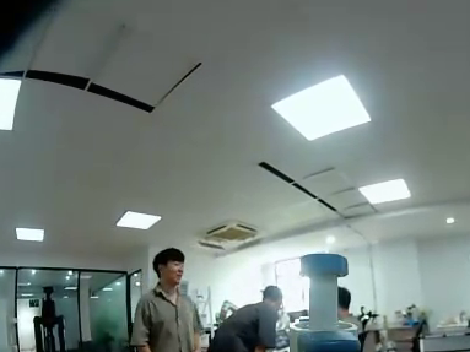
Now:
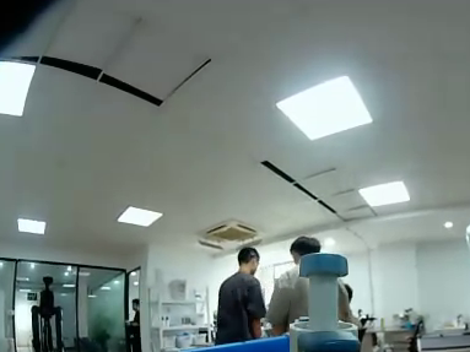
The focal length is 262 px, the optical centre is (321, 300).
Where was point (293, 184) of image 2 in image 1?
[292, 184]
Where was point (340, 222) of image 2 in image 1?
[340, 220]
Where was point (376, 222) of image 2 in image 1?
[376, 219]
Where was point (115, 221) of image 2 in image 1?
[114, 225]
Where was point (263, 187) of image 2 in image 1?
[261, 187]
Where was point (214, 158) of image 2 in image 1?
[210, 162]
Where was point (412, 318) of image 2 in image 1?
[415, 315]
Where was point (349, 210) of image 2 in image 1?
[349, 207]
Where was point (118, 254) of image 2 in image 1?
[118, 257]
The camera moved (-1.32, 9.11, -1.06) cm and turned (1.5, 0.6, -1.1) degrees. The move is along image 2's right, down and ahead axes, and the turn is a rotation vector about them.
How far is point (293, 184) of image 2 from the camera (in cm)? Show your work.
Same point in image 1: (292, 184)
Lens distortion: too large to triangulate
Estimated depth ≈ 288.8 cm
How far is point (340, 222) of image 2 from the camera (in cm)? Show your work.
Same point in image 1: (340, 220)
Lens distortion: small
Corrected for the turn = (340, 220) rotated by (-1.5, -0.6, 1.1) degrees = (339, 228)
Shift in y = 228 - 222 = 6 px, too small to triangulate
Estimated depth ≈ 432.1 cm
